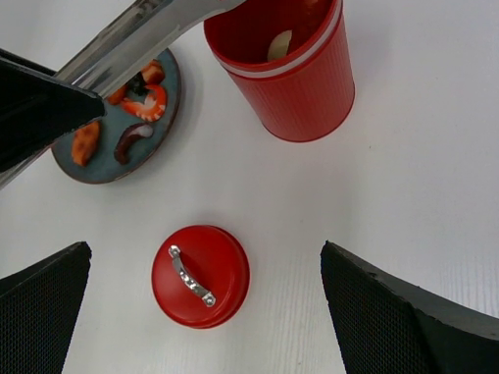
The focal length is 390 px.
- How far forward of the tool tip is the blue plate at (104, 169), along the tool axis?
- 259 mm
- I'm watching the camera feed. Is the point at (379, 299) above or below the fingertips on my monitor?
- below
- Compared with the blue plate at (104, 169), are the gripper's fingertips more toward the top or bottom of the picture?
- bottom
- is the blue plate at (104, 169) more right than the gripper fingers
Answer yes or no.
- no
